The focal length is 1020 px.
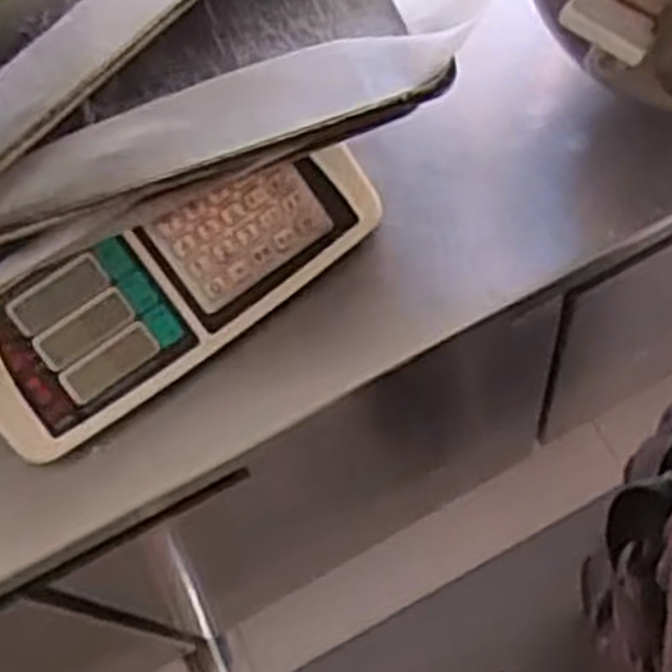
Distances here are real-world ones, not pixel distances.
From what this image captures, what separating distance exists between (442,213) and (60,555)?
401mm

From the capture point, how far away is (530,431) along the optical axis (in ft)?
4.705

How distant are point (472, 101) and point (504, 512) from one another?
0.798 metres

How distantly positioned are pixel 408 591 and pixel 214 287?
88.7cm

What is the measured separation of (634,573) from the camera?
431 mm

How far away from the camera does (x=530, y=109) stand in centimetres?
90.7

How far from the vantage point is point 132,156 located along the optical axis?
66.0 centimetres

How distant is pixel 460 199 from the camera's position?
88.6 cm

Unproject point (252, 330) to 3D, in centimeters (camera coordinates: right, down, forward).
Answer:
(-6.5, -0.6, 83.8)

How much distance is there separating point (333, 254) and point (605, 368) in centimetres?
71.1

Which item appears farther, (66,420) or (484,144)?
(484,144)

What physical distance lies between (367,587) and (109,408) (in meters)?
0.819

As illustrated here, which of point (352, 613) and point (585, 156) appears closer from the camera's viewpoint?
point (585, 156)

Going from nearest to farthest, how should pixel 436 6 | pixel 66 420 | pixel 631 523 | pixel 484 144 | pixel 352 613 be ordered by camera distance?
pixel 631 523 → pixel 436 6 → pixel 66 420 → pixel 484 144 → pixel 352 613

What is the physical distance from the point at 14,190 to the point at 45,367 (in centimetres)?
18.8

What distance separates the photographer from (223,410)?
0.836 meters

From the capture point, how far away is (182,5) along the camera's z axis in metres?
0.685

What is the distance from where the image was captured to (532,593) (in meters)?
1.653

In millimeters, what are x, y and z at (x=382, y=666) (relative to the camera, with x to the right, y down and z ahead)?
(76, 490, 1615)

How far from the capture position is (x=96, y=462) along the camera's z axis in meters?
0.837

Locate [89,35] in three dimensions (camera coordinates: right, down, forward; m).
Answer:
(-0.158, -0.193, 0.665)

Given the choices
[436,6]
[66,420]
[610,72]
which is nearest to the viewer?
[436,6]

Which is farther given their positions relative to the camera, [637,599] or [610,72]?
[610,72]
